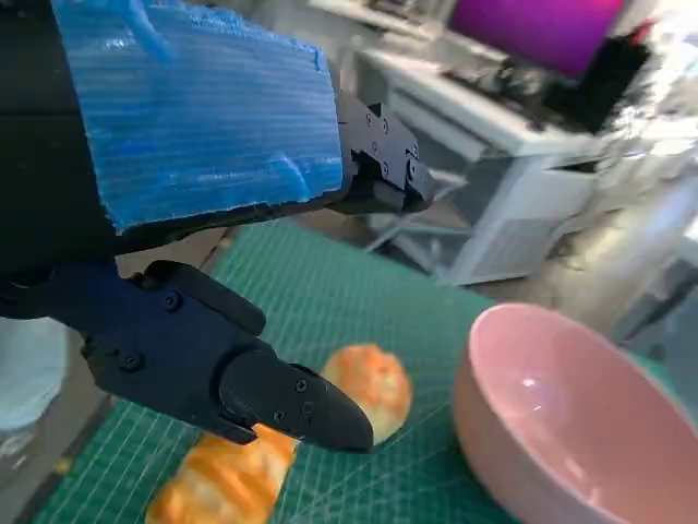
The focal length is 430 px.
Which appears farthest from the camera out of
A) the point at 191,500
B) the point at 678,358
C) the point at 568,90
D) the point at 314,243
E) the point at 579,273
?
the point at 579,273

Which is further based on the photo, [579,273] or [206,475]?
[579,273]

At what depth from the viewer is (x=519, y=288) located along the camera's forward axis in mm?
1778

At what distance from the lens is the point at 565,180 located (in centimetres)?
152.3

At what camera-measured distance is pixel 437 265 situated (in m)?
1.52

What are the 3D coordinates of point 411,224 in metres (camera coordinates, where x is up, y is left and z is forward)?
(0.120, -0.191, 1.275)

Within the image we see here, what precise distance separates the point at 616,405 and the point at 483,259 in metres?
1.17

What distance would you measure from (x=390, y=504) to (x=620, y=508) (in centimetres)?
18.2

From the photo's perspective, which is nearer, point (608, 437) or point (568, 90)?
point (608, 437)

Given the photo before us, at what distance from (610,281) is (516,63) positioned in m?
1.25

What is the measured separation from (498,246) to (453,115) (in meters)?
0.50

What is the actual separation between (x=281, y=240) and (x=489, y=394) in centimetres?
31.0

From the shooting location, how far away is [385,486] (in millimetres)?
305

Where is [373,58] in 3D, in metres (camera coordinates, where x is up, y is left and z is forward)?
(0.723, -0.091, 1.492)

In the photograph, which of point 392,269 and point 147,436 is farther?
point 392,269

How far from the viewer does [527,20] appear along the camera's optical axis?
136.6 cm

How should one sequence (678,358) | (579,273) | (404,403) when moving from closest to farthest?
(404,403) → (678,358) → (579,273)

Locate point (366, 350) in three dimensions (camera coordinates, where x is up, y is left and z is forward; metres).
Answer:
(-0.069, -0.016, 0.344)

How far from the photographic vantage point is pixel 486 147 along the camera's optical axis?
4.182 ft

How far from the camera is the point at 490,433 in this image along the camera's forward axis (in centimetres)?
27.4

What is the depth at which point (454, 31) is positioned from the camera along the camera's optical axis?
58.60 inches

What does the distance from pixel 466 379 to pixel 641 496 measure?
17.2 centimetres

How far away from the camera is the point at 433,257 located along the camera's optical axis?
149.3cm
